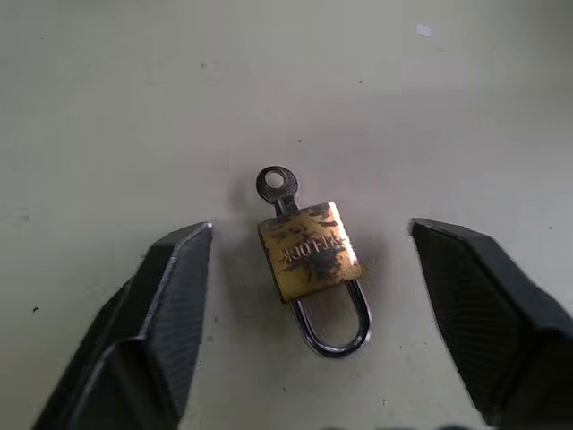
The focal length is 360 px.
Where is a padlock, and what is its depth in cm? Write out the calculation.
Pixel: (311, 257)
Opposite edges: (273, 165), (350, 353)
Apparent size = sqrt((350 - 273)**2 + (353 - 165)**2) = 203 px
Actual size ~ 5.7 cm
Distance from the camera = focal length * actual size / apparent size = 360 * 5.7 / 203 = 10.1 cm
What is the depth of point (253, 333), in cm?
9.9
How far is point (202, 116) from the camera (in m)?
0.120
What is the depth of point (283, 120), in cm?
12.2
